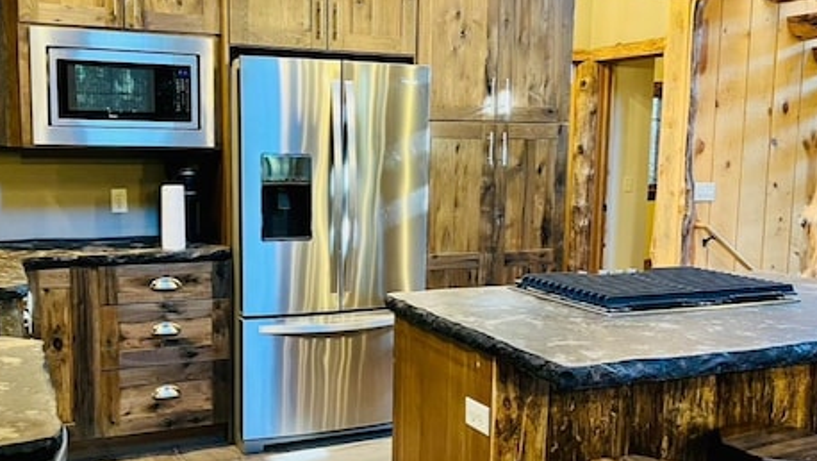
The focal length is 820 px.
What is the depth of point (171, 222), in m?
3.658
